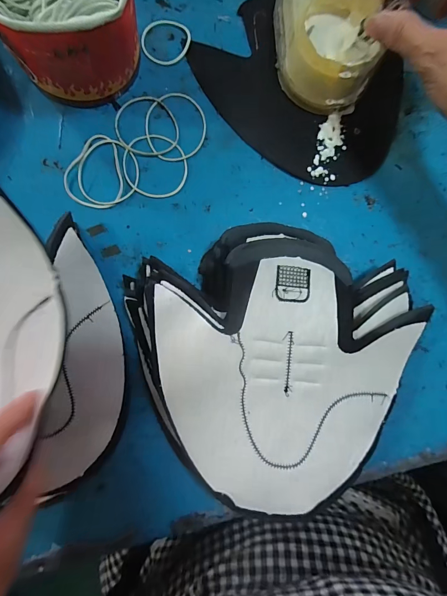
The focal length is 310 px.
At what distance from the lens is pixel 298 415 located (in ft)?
0.73

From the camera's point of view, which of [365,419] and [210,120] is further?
[210,120]

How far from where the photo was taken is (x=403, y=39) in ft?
0.68

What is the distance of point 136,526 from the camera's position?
0.24 metres

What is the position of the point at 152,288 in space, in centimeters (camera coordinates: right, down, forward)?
(-5.0, -0.7, 22.2)

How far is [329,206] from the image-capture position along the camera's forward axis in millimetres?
276

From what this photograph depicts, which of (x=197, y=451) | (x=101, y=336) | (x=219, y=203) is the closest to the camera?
(x=197, y=451)

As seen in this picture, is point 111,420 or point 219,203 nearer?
point 111,420

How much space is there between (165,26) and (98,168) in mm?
144

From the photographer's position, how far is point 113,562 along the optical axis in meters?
0.33

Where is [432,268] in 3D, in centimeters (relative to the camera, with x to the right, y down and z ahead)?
(18.8, -2.6, 28.1)

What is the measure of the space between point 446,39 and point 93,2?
22.0 centimetres

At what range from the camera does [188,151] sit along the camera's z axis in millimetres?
267

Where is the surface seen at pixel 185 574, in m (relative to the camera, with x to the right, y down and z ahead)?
(-0.033, 0.240, 0.270)

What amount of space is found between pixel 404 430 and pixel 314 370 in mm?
117

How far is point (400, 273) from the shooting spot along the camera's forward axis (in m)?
0.25

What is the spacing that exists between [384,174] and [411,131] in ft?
0.17

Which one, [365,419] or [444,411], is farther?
[444,411]

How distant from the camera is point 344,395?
227 mm

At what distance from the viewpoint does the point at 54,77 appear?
8.88 inches

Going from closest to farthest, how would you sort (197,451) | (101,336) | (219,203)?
(197,451), (101,336), (219,203)

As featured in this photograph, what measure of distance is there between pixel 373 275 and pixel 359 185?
8.6 centimetres

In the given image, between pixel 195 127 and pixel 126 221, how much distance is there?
0.335ft
